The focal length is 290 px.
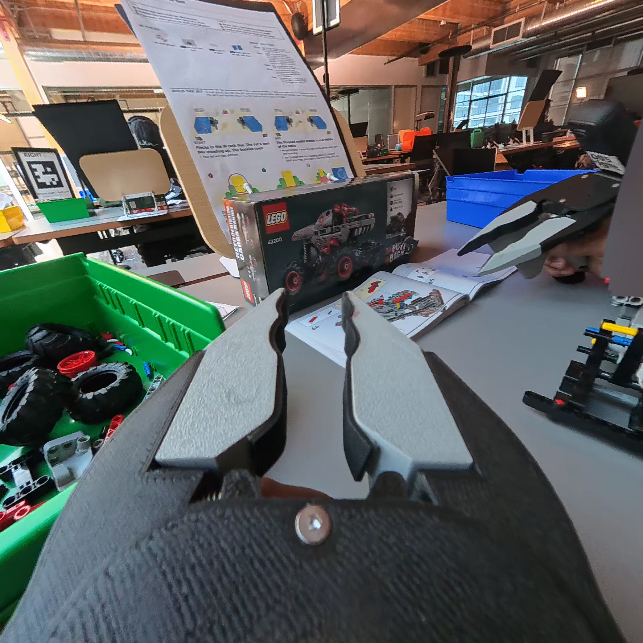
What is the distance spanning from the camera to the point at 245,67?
479 millimetres

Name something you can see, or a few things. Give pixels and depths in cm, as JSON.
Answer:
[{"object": "booklet", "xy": [402, 304], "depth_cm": 36.2}, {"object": "blue bin", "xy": [496, 194], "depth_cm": 59.3}, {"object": "red hub", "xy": [77, 362], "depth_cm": 28.5}, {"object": "board", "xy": [239, 104], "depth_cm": 45.2}, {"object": "dark set box", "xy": [326, 236], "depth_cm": 36.9}, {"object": "green bin", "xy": [179, 322], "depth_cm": 21.4}]

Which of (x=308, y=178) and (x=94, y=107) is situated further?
(x=94, y=107)

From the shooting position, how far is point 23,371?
269mm

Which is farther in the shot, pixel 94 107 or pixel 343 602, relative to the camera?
pixel 94 107

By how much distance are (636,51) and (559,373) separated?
8411mm

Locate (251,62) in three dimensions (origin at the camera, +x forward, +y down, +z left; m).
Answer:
(0.489, -0.438, 0.118)

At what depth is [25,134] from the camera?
4893mm

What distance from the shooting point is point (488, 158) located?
222.5 cm

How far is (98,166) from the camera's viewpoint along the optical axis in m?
1.32

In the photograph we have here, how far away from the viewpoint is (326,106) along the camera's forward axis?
54.9 cm

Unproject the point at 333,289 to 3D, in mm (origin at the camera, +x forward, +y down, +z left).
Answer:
(411, -46, -16)

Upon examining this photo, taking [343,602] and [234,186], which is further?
[234,186]

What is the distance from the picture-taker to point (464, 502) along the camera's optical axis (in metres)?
0.06

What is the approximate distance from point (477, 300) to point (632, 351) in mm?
184

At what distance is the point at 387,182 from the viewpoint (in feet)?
1.31

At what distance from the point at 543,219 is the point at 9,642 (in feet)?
1.60

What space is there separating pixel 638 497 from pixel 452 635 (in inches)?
8.13
